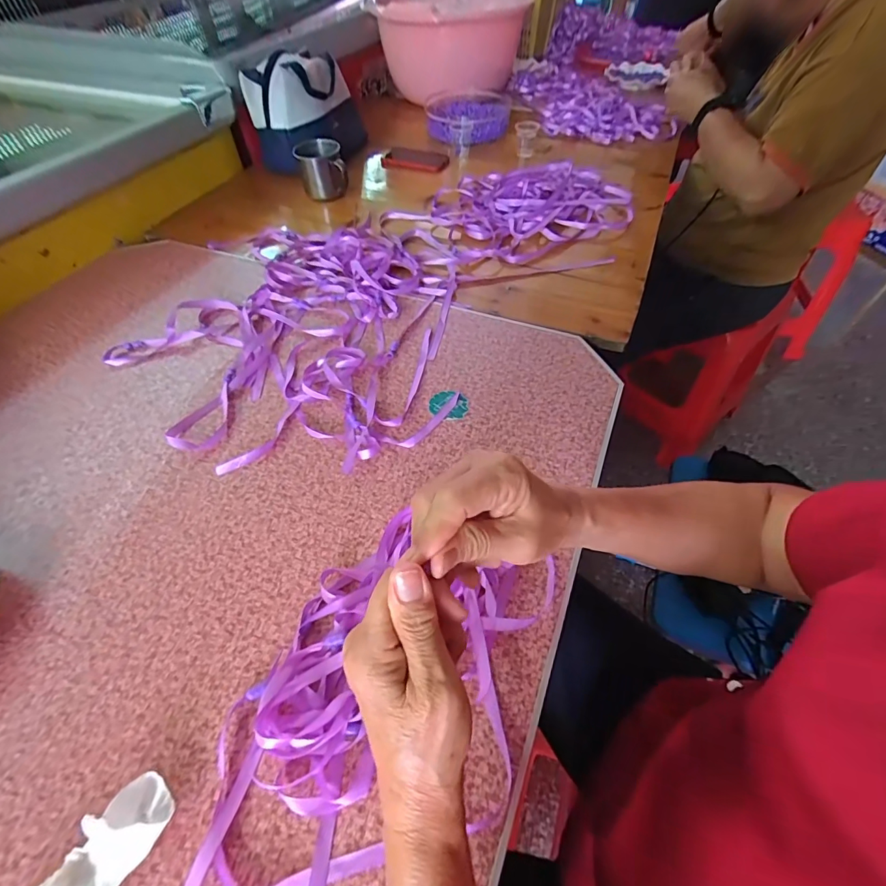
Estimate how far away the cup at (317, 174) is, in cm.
83.1
